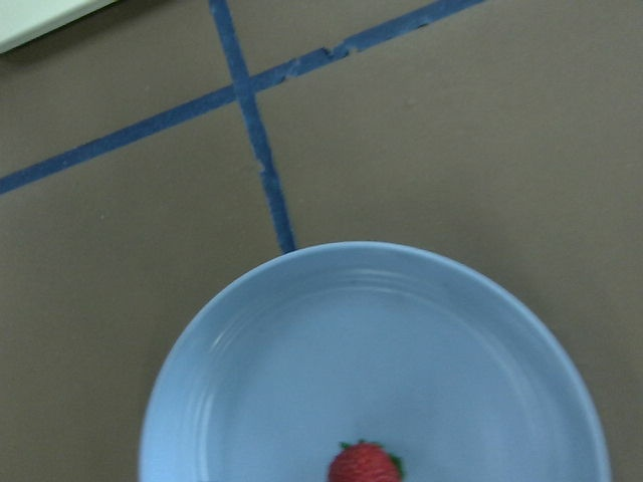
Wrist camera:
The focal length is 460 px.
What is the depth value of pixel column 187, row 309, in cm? 24.2cm
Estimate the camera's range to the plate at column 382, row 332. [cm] 21.7cm
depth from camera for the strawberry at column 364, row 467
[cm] 20.4cm
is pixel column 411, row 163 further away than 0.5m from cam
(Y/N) N
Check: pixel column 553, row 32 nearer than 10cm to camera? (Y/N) N
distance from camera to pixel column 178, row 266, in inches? 9.7in
